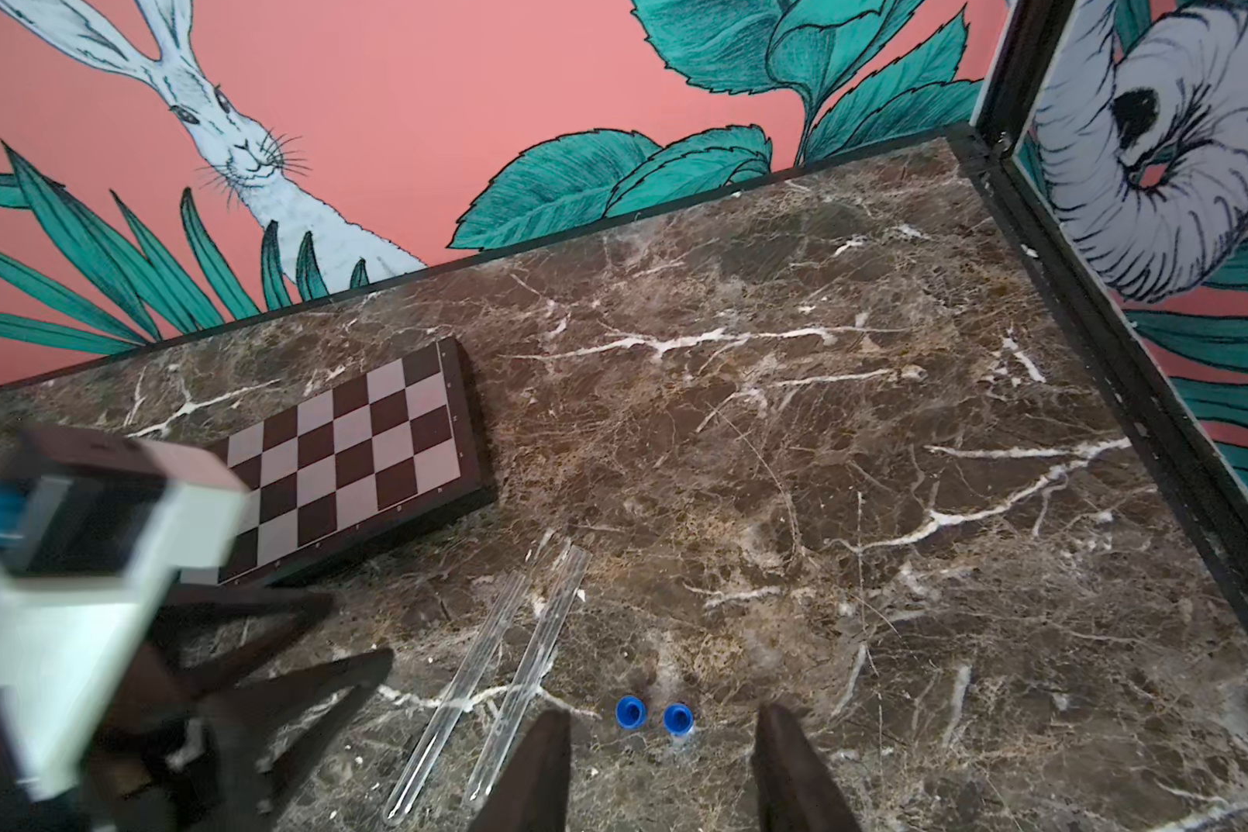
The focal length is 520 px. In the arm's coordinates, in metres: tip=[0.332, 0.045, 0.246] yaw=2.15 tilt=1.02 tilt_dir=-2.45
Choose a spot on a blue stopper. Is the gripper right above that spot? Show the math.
Blue stopper: pixel (632, 708)
Going straight down, the gripper lands at: (734, 764)
Offset right in the picture ≈ -0.057 m
Offset up in the picture ≈ 0.026 m
Picture right, in the arm's axes = (cos(yaw), sin(yaw)) = (cos(2.15), sin(2.15)) = (-0.547, 0.837)
Picture up, in the arm's axes = (-sin(yaw), cos(yaw)) = (-0.837, -0.547)
Move = offset right × picture right + offset up × picture up = -0.057 × (-0.547, 0.837) + 0.026 × (-0.837, -0.547) = (0.009, -0.062) m
Target = tip + move = (0.332, 0.045) + (0.009, -0.062) = (0.341, -0.017) m
Distance to move = √(0.009² + (-0.062)²) = 0.063 m
Lined up (within 0.02 m)? 0.063 ≥ 0.02, so no
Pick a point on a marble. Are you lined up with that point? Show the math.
Marble: pixel (793, 405)
Going straight down, the gripper lands at: (734, 764)
Offset right in the picture ≈ 0.060 m
Offset up in the picture ≈ 0.214 m
Picture right, in the arm's axes = (cos(yaw), sin(yaw)) = (cos(2.15), sin(2.15)) = (-0.547, 0.837)
Picture up, in the arm's axes = (-sin(yaw), cos(yaw)) = (-0.837, -0.547)
Move = offset right × picture right + offset up × picture up = 0.060 × (-0.547, 0.837) + 0.214 × (-0.837, -0.547) = (-0.212, -0.067) m
Target = tip + move = (0.332, 0.045) + (-0.212, -0.067) = (0.120, -0.022) m
Distance to move = √((-0.212)² + (-0.067)²) = 0.222 m
Lined up (within 0.02 m)? 0.222 ≥ 0.02, so no
